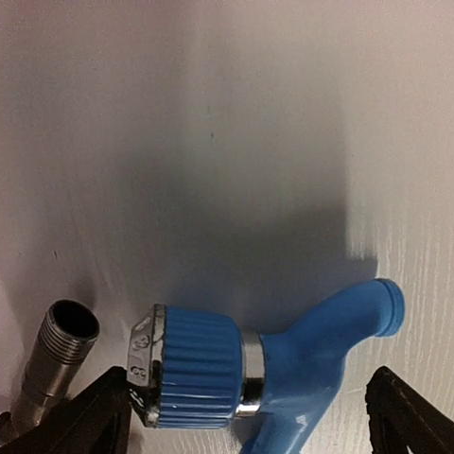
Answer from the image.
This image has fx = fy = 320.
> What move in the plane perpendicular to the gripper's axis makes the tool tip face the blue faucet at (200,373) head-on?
Adjust 0.014 meters left and 0.019 meters up.
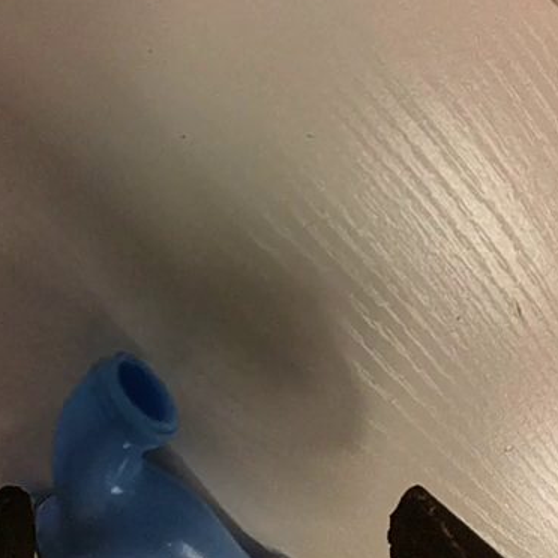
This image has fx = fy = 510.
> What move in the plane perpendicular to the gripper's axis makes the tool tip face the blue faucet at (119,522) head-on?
Adjust 0.021 meters left and 0.005 meters down.
